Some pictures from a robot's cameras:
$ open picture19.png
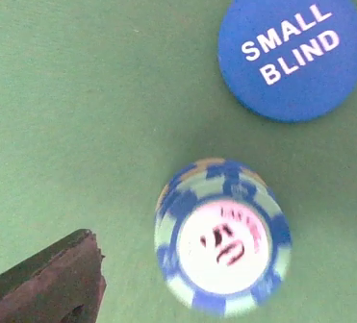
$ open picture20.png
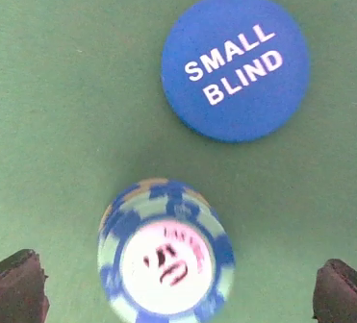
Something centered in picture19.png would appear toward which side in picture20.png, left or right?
left
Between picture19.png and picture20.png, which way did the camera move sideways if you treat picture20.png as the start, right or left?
left
